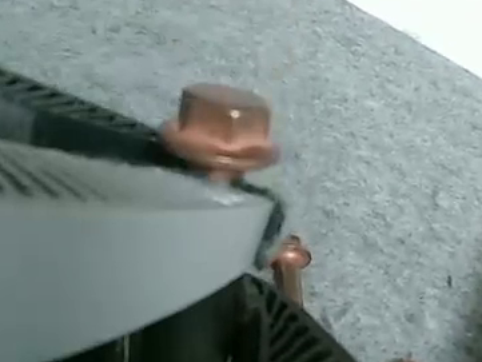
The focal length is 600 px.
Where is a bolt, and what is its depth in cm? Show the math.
Position in the image: (218, 132)
Opposite edges: (179, 104), (276, 159)
Size in the image = √((276 - 179)² + (159 - 104)²) = 112 px
Actual size ≈ 1.8 cm
Depth = focal length × actual size / size in the image = 600 × 1.8 / 112 = 9.6 cm
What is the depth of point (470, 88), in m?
0.429
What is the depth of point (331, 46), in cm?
42.4
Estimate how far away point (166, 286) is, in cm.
7.8
